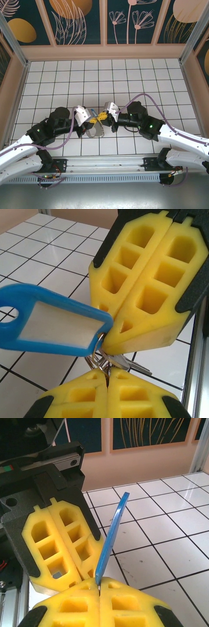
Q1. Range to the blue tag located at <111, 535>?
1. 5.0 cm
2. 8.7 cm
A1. 2

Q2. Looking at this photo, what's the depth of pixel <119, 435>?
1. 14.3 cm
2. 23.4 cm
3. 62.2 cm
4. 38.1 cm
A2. 3

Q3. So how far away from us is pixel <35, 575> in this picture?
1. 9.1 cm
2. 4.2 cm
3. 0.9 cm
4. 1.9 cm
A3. 1

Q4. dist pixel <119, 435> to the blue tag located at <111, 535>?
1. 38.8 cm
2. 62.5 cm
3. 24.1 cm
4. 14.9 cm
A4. 2

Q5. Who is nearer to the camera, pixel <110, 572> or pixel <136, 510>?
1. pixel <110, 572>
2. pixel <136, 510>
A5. 1

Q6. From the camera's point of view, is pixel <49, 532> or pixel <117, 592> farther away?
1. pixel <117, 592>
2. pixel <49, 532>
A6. 2

